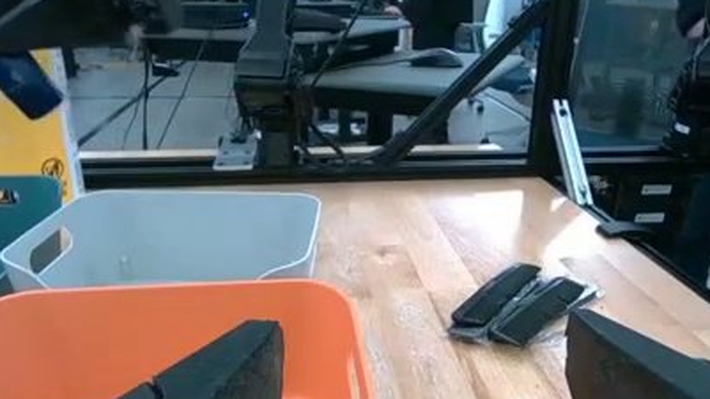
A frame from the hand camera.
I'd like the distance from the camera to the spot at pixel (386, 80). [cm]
Maybe 119 cm.
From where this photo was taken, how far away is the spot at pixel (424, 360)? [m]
Depth: 0.39 m.
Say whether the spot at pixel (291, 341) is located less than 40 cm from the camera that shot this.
Yes
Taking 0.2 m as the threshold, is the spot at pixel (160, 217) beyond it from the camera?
Yes
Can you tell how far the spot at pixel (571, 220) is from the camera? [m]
Roughly 0.64 m.
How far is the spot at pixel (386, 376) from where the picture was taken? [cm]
It's 38 cm away.
